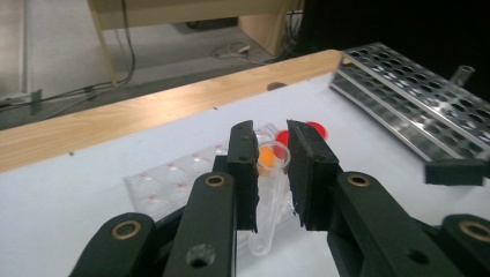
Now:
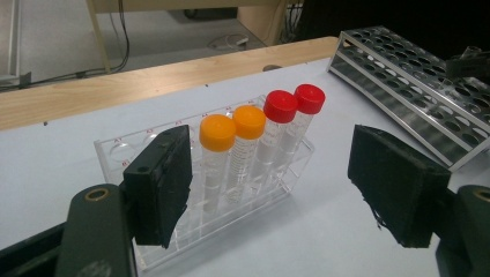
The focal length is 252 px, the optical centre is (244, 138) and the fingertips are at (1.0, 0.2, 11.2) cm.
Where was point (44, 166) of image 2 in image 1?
[74, 195]
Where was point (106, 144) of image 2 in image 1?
[133, 178]
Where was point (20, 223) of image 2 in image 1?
[57, 249]
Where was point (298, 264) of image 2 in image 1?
out of view
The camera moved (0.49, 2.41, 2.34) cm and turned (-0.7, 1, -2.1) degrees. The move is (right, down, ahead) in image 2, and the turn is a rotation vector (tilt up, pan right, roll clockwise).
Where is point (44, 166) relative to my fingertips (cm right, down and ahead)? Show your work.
Same point in image 1: (74, 195)
Lens distortion: small
Without the rotation = (74, 195) rotated by (0.7, -1, 2.1) degrees = (66, 186)
Parallax in x = 66 - 44 = 22 px
Pixels from centre = 66 - 244 = -178 px
Depth = (focal length · move right - pixels from centre · move ahead) / parallax = (252 · 0.49 - (-178) · 2.34) / 22 = (123.48 - (-416.52)) / 22 = 540 / 22 = 24.5 cm
Right of the camera ≈ -19.7 cm
Down from the camera ≈ 2.8 cm
Offset = (right, down, depth) - fingertips = (-19.7, 2.8, 24.5) - (1.0, 0.2, 11.2) = (-20.7, 2.6, 13.3) cm
Between the fingers? no
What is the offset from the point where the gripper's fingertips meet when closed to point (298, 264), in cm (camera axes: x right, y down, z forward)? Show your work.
Same point in image 1: out of view, so can't triangulate
Estimated depth ≈ 21.5 cm
Right of the camera ≈ 4.6 cm
Down from the camera ≈ 10.9 cm
Offset = (right, down, depth) - fingertips = (4.6, 10.9, 21.5) - (1.0, 0.2, 11.2) = (3.6, 10.7, 10.3) cm
Between the fingers? no
